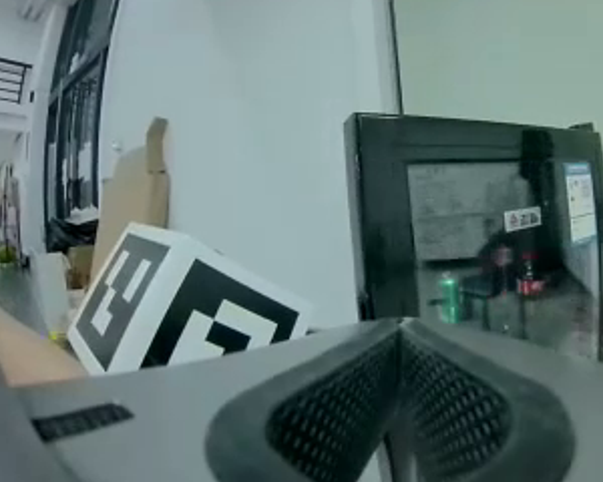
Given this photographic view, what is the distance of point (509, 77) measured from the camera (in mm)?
859

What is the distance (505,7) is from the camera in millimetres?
794

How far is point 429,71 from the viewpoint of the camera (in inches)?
40.55

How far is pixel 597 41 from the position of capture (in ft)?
2.038

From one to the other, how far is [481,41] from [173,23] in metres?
1.923

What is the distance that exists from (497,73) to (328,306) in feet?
3.889

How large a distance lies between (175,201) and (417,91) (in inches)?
56.55

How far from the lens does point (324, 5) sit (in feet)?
3.599

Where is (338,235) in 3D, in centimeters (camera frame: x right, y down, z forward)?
(14.4, -1.8, 121.8)

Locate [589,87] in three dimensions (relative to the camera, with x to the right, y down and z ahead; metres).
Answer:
(1.063, -0.540, 0.693)

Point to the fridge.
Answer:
(473,233)

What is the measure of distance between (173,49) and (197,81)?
413mm

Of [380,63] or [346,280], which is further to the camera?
[346,280]

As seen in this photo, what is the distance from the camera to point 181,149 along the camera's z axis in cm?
171.0

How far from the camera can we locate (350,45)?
1.055 m

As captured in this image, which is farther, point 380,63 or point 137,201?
point 137,201

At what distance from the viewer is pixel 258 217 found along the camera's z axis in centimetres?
143.9

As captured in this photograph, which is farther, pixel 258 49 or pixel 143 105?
pixel 143 105
